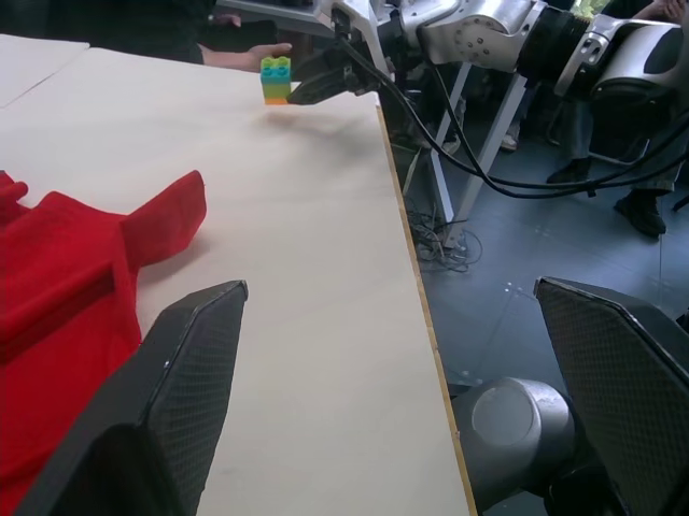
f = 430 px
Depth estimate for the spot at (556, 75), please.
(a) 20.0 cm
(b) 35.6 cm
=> (b) 35.6 cm
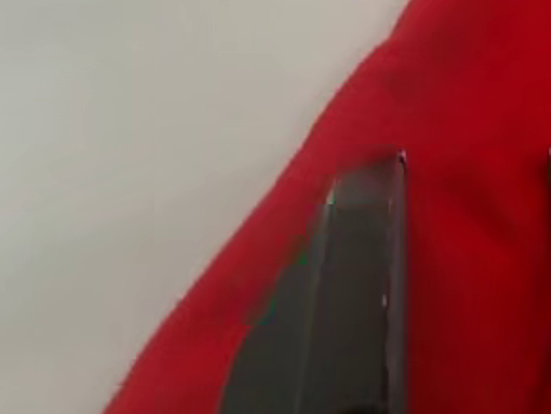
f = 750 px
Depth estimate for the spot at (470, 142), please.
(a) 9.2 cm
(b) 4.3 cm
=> (a) 9.2 cm
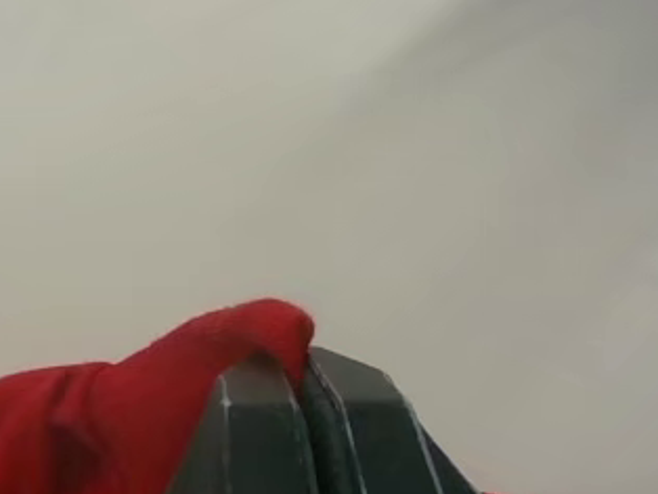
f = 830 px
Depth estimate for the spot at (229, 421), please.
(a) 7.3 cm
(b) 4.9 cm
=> (a) 7.3 cm
